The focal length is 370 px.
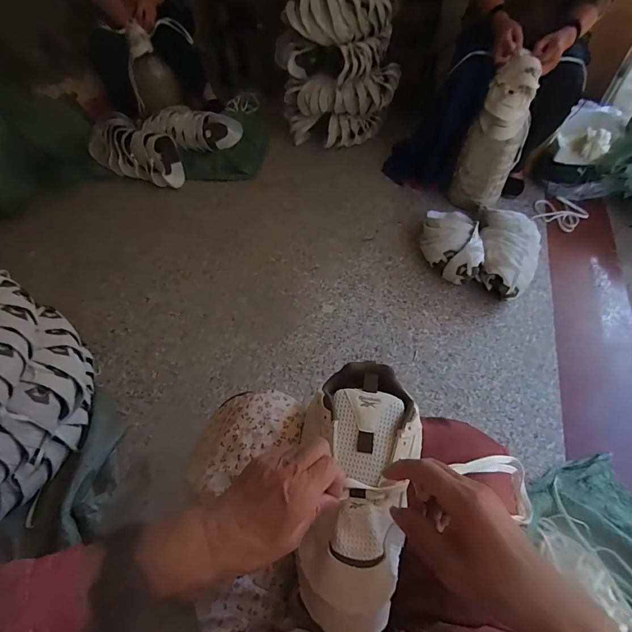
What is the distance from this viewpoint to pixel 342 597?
1.007 feet

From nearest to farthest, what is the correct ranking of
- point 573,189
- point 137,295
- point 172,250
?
1. point 137,295
2. point 172,250
3. point 573,189

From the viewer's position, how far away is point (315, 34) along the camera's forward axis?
1490mm

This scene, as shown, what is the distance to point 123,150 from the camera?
1508 mm

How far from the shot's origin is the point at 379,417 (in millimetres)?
379

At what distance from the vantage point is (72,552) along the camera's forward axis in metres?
0.271

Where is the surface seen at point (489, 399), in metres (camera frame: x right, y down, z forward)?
(0.437, 0.209, 0.923)

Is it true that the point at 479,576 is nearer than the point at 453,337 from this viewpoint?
Yes

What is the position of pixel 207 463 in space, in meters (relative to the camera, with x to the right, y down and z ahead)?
(-0.120, 0.163, 0.407)

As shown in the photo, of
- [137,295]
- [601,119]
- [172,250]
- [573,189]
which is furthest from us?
[601,119]

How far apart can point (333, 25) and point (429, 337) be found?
1.295 metres

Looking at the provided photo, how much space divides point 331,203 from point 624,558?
1.273 meters

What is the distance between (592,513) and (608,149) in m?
1.259

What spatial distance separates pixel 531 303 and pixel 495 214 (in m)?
0.303

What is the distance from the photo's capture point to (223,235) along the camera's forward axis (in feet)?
4.375

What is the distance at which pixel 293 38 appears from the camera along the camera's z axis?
5.541ft

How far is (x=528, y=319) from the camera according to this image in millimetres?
1092

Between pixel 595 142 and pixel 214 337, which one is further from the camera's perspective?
pixel 595 142

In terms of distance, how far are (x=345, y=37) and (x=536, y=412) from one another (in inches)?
60.02

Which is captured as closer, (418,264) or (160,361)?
(160,361)

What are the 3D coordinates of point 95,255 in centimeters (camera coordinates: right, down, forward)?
(-75.5, -20.7, 125.7)

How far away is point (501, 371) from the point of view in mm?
969

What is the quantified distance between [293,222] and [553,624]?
128.1 cm
